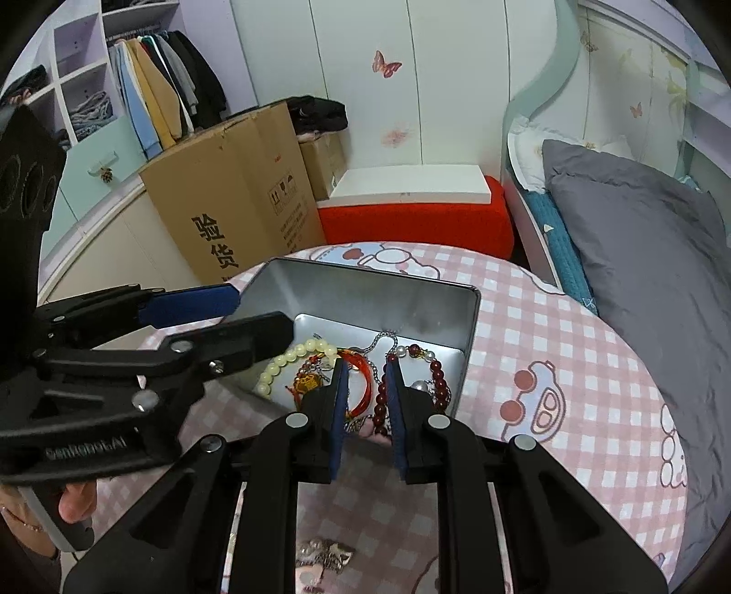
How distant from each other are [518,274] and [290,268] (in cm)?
19.3

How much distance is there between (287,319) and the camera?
0.11 metres

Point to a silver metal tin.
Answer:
(471,329)

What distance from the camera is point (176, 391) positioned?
5.8 centimetres

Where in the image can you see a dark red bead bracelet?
(439, 375)

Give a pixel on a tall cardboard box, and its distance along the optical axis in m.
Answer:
[229,197], 0.659 m

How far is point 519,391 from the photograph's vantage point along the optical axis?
6.36 inches

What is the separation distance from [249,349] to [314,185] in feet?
3.40

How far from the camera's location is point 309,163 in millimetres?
937

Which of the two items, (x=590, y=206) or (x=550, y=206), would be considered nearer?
(x=590, y=206)

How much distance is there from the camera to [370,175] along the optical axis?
3.807 ft

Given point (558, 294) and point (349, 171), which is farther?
point (349, 171)

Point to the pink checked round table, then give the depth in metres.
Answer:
(571,347), 0.172 metres

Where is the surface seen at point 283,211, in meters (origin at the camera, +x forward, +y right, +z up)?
(0.788, -0.239, 0.257)

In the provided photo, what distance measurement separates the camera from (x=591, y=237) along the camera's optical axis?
1.787ft

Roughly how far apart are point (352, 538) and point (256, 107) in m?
1.46

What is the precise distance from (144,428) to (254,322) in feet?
0.19

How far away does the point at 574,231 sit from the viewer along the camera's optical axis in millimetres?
609

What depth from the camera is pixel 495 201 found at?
3.156ft

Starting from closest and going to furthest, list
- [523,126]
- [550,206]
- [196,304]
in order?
[196,304], [550,206], [523,126]

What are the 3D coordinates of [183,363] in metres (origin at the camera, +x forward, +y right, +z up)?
(0.068, -0.052, -0.019)

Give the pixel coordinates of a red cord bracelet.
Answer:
(363, 379)
